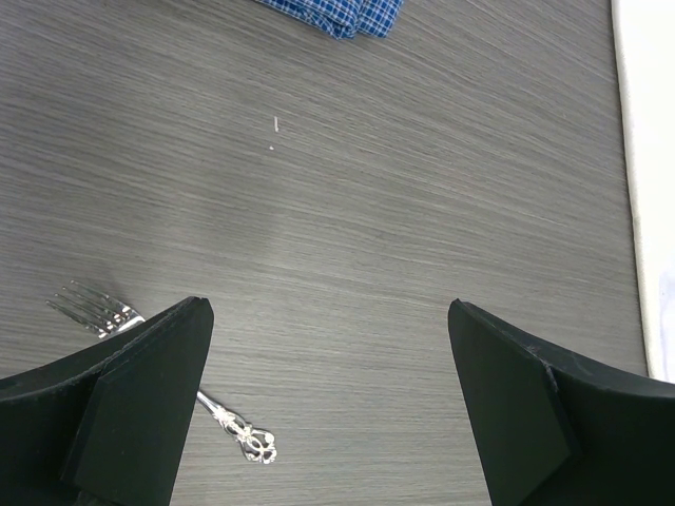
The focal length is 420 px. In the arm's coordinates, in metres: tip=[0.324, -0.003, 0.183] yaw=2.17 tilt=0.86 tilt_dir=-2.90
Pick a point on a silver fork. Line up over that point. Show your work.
Silver fork: pixel (103, 315)
Going straight down, the gripper lands at: (244, 260)
Offset right in the picture ≈ -0.093 m
Offset up in the picture ≈ -0.033 m
Picture right, in the arm's axes = (cos(yaw), sin(yaw)) = (cos(2.17), sin(2.17)) = (-0.564, 0.826)
Picture up, in the arm's axes = (-sin(yaw), cos(yaw)) = (-0.826, -0.564)
Move = offset right * picture right + offset up * picture up = -0.093 * (-0.564, 0.826) + (-0.033) * (-0.826, -0.564) = (0.080, -0.058) m
New position = tip + move = (0.324, -0.003) + (0.080, -0.058) = (0.404, -0.061) m
Distance to move = sqrt(0.080^2 + (-0.058)^2) = 0.099 m
Lined up already (within 0.02 m)? 0.099 >= 0.02, so no
